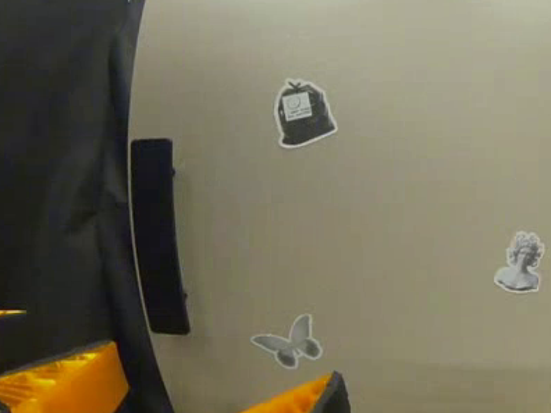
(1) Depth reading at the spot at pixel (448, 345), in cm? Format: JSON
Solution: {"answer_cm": 29.4}
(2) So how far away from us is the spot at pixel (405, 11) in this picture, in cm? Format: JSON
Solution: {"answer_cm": 28.3}
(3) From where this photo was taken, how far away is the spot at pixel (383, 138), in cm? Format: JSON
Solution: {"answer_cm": 29.3}
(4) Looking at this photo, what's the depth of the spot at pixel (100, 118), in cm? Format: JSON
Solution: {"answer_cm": 100.7}
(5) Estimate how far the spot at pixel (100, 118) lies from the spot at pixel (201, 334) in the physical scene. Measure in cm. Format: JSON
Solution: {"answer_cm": 84.3}
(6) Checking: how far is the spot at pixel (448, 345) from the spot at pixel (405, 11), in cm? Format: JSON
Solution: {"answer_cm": 28.0}
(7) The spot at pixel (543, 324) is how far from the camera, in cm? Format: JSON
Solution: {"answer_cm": 27.8}
